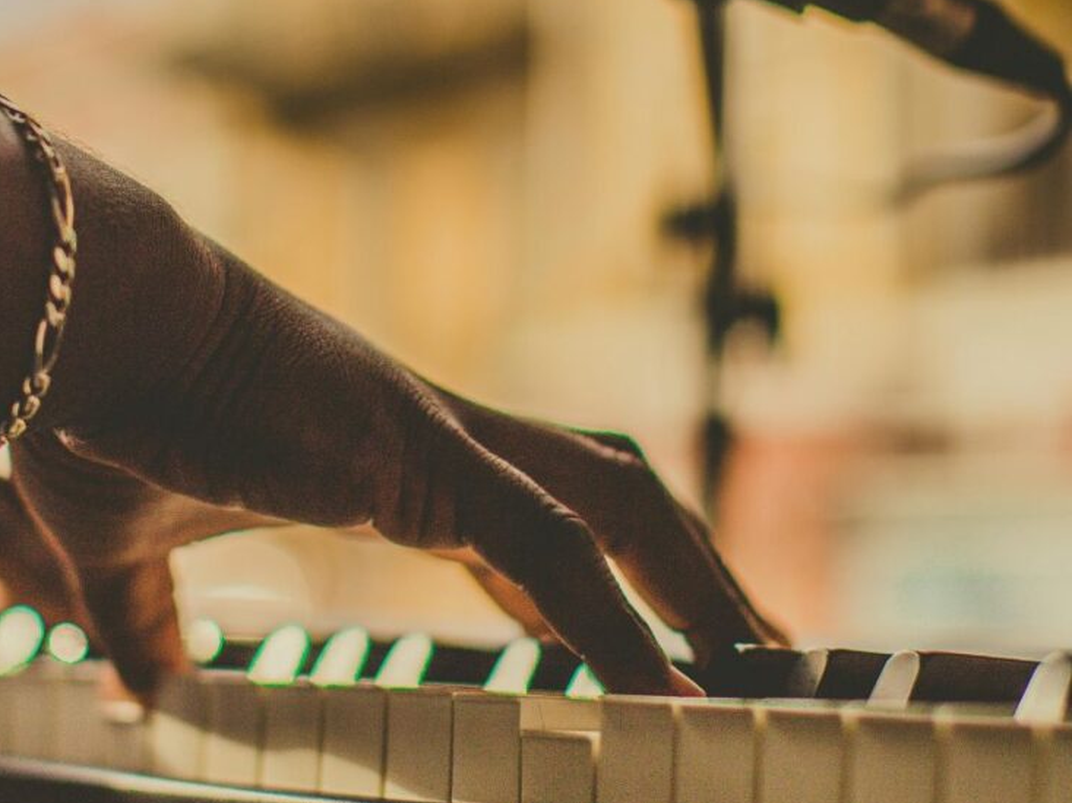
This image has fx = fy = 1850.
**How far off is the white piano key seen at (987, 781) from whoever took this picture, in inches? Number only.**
10.8

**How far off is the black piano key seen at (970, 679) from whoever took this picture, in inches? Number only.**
12.4

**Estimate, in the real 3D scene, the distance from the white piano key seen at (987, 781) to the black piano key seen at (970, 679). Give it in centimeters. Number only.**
4.4

